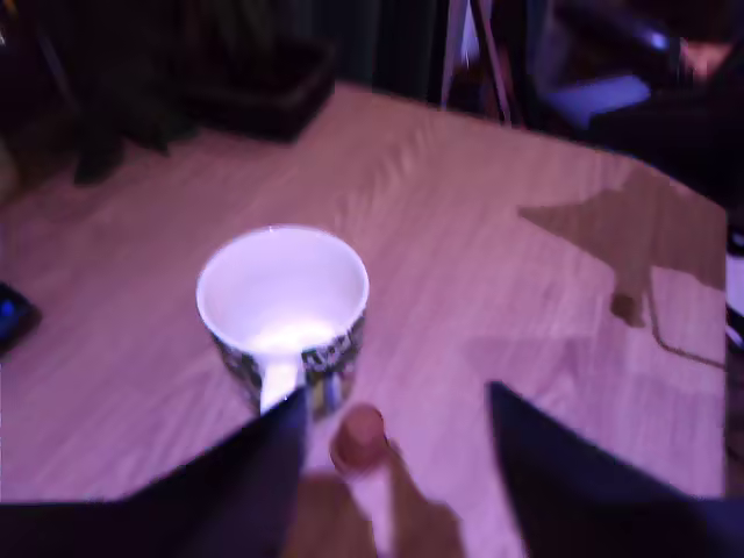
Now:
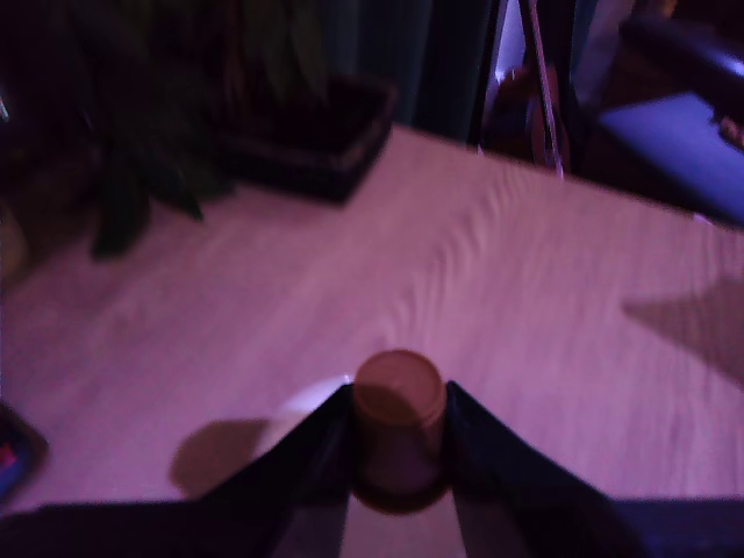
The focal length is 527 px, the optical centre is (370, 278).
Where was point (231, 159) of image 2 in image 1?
[194, 104]
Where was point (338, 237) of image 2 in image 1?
[285, 166]
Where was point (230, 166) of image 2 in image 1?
[193, 111]
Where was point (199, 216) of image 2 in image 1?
[166, 152]
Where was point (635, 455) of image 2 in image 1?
[513, 308]
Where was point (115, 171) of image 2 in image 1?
[94, 110]
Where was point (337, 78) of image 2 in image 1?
[285, 39]
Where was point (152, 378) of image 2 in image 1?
[126, 265]
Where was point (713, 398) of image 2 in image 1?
[582, 271]
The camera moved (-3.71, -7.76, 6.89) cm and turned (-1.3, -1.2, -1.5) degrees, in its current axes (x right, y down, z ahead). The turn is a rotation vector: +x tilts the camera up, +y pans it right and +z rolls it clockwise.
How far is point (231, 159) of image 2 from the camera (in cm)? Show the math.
Same point in image 1: (194, 104)
Lens distortion: small
Corrected for the turn = (194, 104) rotated by (1.3, 1.2, 1.5) degrees = (210, 87)
Disparity in y = 87 - 159 = -72 px
Pixels from centre = 87 - 278 = -191 px
Depth = (focal length × move down - pixels from centre × move ahead) / disparity = (527 × (-7.76) - (-191) × 6.89) / (-72) = (-4089.52 - (-1315.99)) / (-72) = -2773.53 / (-72) = 38.5 cm
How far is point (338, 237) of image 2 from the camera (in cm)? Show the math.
Same point in image 1: (285, 166)
Lens distortion: small
Corrected for the turn = (285, 166) rotated by (1.3, 1.2, 1.5) degrees = (299, 152)
Disparity in y = 152 - 237 = -85 px
Pixels from centre = 152 - 278 = -126 px
Depth = (focal length × move down - pixels from centre × move ahead) / disparity = (527 × (-7.76) - (-126) × 6.89) / (-85) = (-4089.52 - (-868.14)) / (-85) = -3221.38 / (-85) = 37.9 cm
